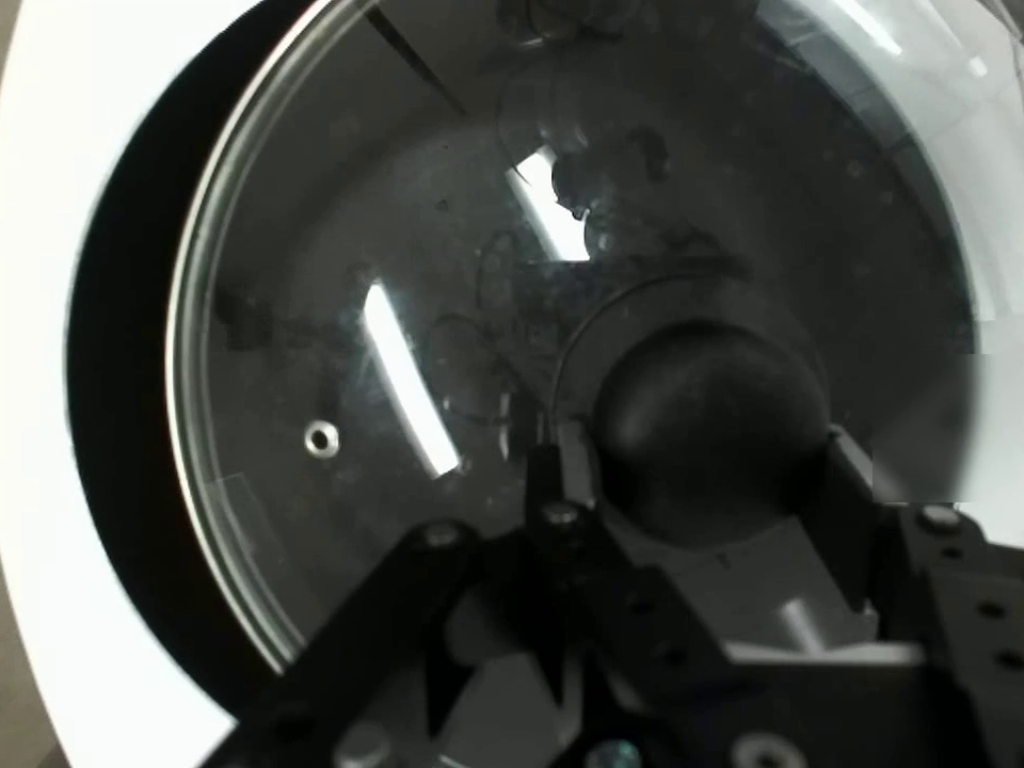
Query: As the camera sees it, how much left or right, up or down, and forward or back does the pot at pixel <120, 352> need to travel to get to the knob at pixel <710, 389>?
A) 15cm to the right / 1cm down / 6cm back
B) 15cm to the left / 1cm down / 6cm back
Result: A)
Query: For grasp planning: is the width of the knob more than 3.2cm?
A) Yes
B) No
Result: A)
